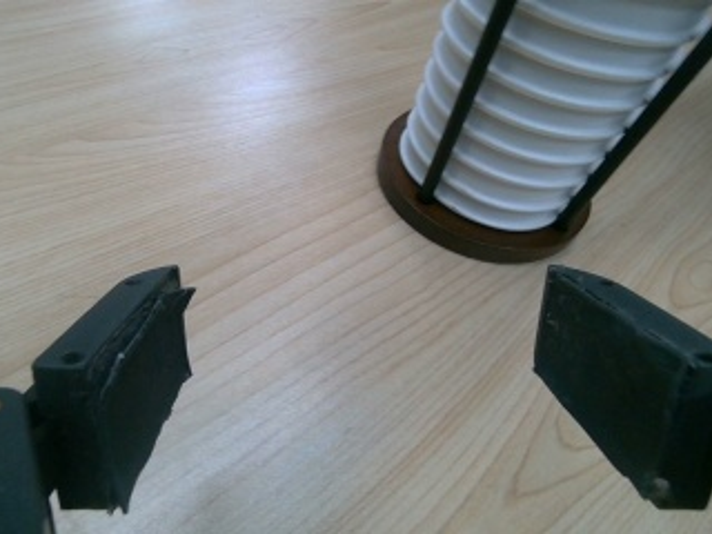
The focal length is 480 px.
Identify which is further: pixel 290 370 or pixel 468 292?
pixel 468 292

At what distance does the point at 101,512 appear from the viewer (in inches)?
4.84

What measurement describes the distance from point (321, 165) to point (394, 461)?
14.4 cm

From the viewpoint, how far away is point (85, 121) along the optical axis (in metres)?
0.229

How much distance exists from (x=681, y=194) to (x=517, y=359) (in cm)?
16.6

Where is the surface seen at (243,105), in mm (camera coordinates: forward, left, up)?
(260, 62, 88)

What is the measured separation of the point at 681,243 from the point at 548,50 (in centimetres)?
15.1

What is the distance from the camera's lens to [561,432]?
7.03 inches

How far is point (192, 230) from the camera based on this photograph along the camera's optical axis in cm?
20.1

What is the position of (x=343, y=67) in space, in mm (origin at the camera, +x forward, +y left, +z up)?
(302, 8, 125)

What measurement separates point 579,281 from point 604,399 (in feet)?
0.069

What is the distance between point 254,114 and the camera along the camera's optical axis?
10.14 inches

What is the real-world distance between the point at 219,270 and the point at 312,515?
97mm

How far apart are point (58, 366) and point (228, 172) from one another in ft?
0.580

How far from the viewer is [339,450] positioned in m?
0.158

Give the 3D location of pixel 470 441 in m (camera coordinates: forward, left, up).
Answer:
(0.170, -0.039, -0.060)

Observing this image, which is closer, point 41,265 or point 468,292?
point 41,265

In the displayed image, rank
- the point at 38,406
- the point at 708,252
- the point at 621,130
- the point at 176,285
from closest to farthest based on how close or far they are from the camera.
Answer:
the point at 38,406
the point at 176,285
the point at 621,130
the point at 708,252

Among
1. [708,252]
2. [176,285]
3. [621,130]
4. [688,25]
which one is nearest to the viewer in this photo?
[176,285]

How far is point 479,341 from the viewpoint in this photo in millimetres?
196

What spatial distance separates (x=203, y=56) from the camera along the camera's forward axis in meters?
0.282

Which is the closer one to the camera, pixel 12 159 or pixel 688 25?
pixel 688 25

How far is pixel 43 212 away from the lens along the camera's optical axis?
0.192m
